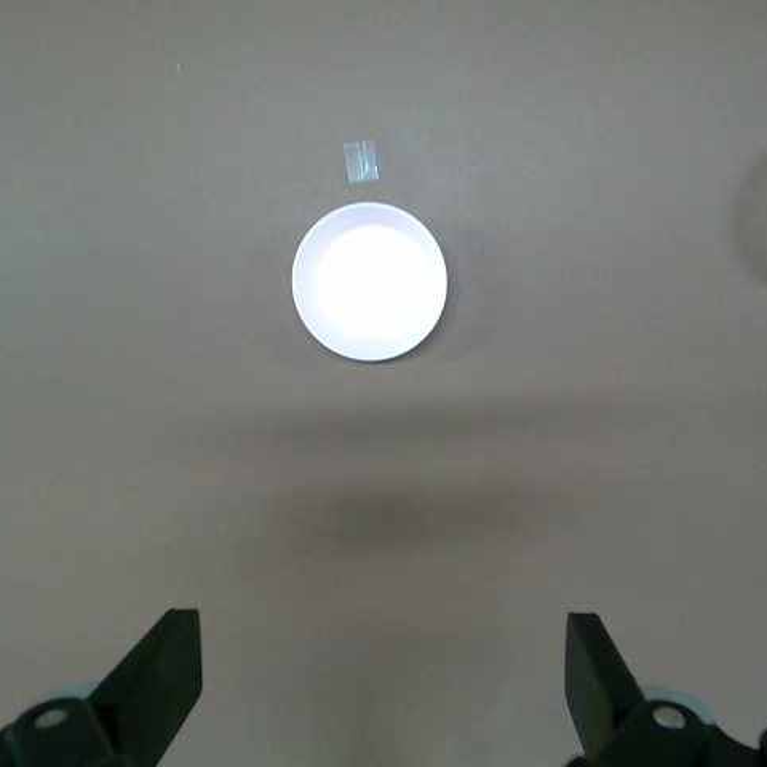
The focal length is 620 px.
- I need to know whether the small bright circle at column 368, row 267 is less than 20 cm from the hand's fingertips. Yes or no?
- No
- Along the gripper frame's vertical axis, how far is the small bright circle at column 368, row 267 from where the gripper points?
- Up by 13.3 cm
